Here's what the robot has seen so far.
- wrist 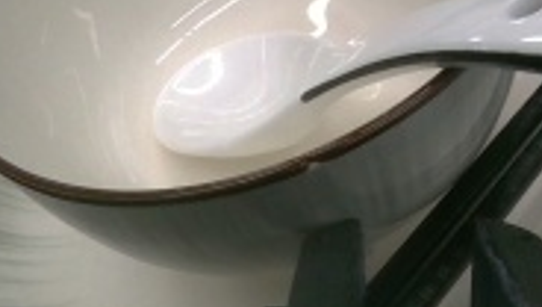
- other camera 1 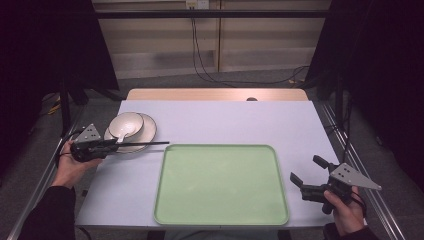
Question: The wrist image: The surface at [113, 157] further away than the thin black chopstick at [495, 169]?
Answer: yes

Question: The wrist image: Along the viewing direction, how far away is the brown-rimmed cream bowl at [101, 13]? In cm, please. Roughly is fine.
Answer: around 16 cm

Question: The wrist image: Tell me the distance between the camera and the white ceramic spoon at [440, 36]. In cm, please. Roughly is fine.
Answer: around 9 cm

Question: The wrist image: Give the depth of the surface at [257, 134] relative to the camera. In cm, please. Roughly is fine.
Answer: around 15 cm

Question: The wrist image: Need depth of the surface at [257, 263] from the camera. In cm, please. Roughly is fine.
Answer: around 11 cm

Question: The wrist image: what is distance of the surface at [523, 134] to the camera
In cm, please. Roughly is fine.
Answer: around 12 cm

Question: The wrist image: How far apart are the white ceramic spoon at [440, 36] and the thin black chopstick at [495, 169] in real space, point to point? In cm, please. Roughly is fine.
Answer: around 3 cm

